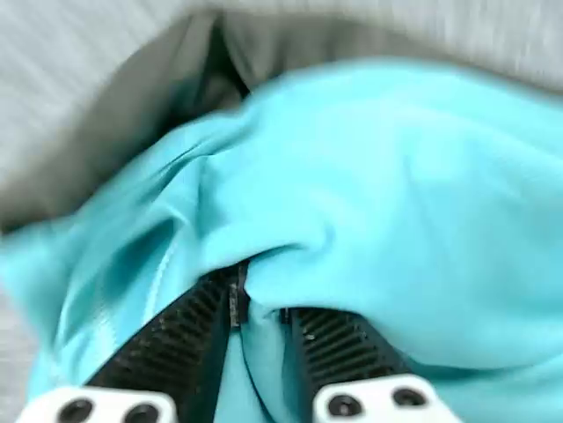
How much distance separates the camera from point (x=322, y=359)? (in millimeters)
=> roughly 93 millimeters
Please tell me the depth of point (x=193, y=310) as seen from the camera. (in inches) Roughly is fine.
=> roughly 4 inches
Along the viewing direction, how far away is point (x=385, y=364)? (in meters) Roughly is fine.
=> roughly 0.09 meters
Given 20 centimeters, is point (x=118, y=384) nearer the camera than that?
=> yes
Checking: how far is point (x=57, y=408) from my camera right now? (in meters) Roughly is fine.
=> roughly 0.07 meters
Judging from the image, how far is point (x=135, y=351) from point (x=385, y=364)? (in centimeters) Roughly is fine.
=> roughly 6 centimeters
